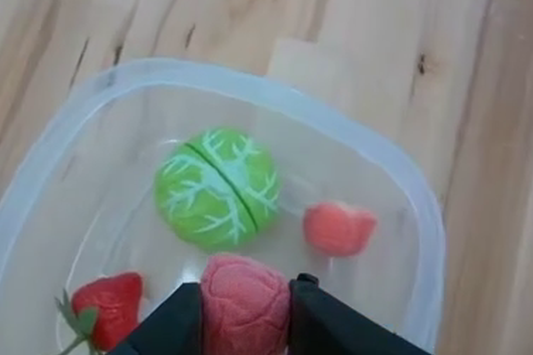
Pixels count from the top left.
the green cabbage-like ball how wide
(in cm) -> 4.8 centimetres
